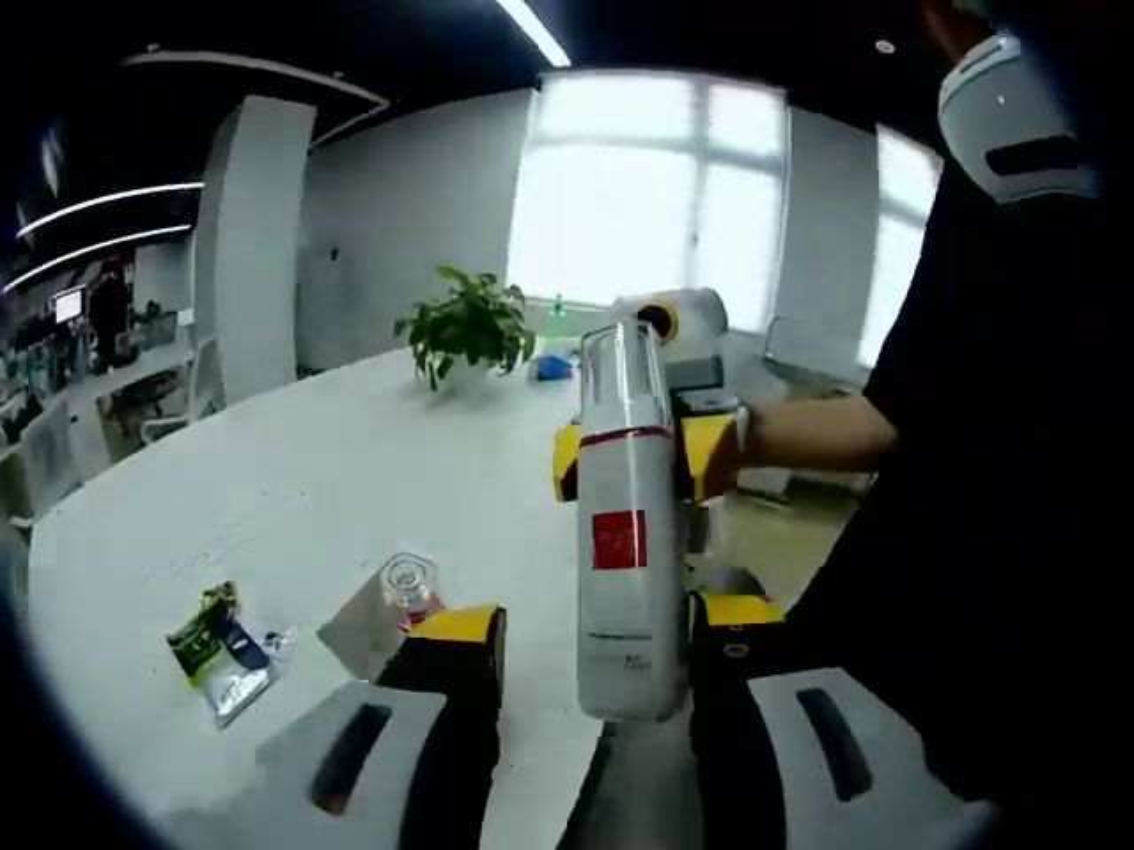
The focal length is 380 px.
1. Edge to edge, how wide is the white pump bottle at 626,514?
A. 1.8 inches
B. 1.1 inches
C. 2.9 inches
B.
2. How far is the white pump bottle at 626,514 from me, looking through this camera?
A. 7.4 inches
B. 1.9 inches
C. 3.8 inches
C.
